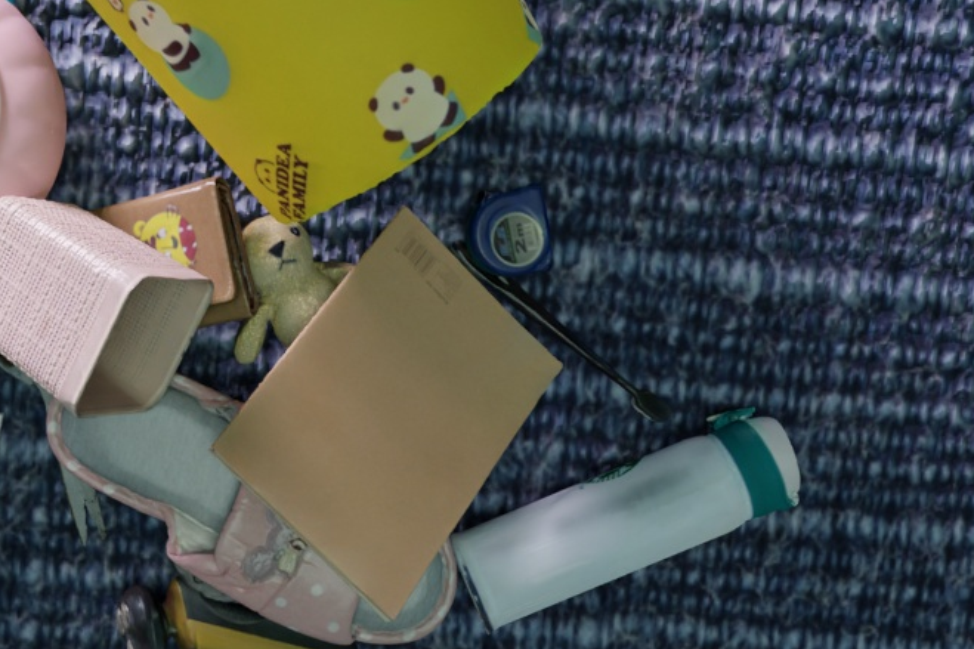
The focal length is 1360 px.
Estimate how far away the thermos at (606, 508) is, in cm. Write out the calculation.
Opposite edges: (467, 581), (792, 446)
Actual size parallel to the image plane ≈ 22.6 cm
Size in pixels = √((792 − 467)² + (581 − 446)²) = 352 px
Depth = focal length × actual size ÷ size in pixels = 1360 × 22.6 ÷ 352 = 87.3 cm
